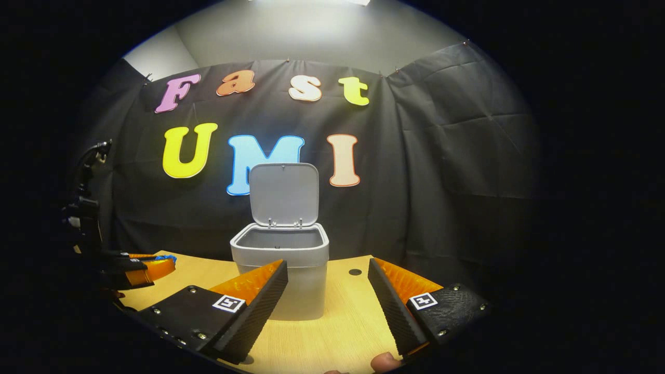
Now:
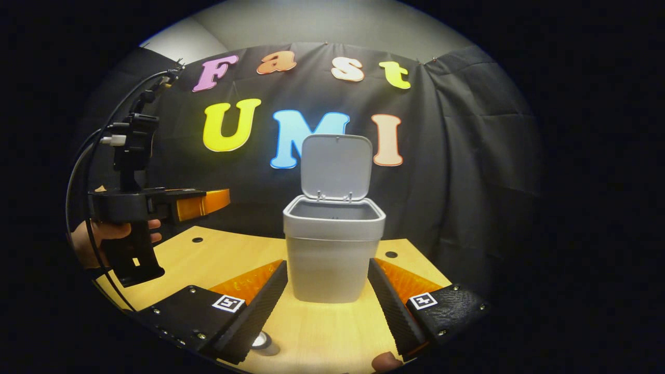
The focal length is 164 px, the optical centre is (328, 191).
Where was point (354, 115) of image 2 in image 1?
[309, 137]
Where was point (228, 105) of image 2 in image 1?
[187, 129]
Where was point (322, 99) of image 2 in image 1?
[278, 121]
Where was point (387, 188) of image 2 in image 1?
[346, 208]
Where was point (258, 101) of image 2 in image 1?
[215, 125]
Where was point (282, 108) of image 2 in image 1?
[238, 133]
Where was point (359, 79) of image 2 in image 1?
[316, 98]
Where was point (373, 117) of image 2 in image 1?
[328, 138]
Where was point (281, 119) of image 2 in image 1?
[236, 144]
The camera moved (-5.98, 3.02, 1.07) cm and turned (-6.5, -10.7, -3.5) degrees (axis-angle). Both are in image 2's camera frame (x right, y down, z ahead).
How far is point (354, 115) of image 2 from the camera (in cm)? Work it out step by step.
In image 1: (309, 137)
Lens distortion: too large to triangulate
Depth ~ 70.0 cm
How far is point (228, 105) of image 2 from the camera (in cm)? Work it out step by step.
In image 1: (187, 129)
Lens distortion: too large to triangulate
Depth ~ 58.4 cm
